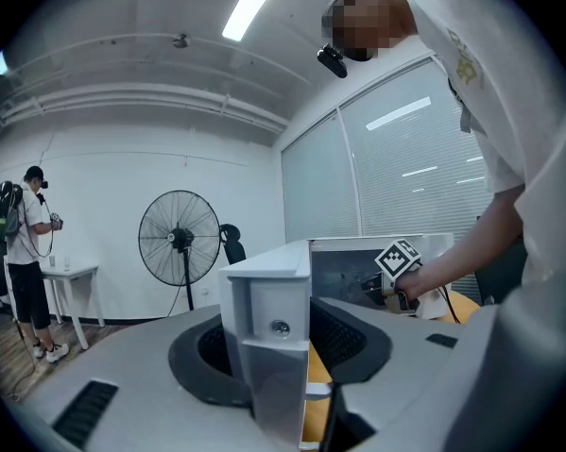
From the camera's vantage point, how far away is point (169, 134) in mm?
1466

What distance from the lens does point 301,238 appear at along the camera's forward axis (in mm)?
1732

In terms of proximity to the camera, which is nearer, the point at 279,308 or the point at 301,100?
the point at 279,308

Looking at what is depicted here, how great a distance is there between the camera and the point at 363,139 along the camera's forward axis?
108.7cm

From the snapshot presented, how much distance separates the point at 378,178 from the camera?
1.012 metres

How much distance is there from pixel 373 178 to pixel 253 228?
5.057 feet

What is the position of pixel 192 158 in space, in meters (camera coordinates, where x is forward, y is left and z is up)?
(1.636, 1.222, 0.931)

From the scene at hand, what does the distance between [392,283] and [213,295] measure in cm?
191.9

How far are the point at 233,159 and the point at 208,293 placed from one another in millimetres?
1908

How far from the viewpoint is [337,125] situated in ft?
4.236

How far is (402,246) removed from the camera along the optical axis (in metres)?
0.259

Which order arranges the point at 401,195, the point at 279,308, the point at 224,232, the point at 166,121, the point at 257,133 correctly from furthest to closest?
the point at 257,133 > the point at 166,121 > the point at 224,232 > the point at 401,195 > the point at 279,308

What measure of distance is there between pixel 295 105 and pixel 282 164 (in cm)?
98.7

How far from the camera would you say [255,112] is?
165.8 cm

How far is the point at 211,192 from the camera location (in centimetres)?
173.6

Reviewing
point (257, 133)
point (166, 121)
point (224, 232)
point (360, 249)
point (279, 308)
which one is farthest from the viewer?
point (257, 133)

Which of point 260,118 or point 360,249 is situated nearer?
point 360,249

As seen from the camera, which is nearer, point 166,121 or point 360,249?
point 360,249

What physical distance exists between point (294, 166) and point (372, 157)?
1.067 m

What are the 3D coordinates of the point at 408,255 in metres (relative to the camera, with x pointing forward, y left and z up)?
(0.241, -0.264, -0.060)

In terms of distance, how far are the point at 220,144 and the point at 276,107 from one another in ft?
4.290

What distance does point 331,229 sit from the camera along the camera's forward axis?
138.5cm

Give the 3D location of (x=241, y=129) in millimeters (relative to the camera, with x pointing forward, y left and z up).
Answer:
(2085, 688, 1623)
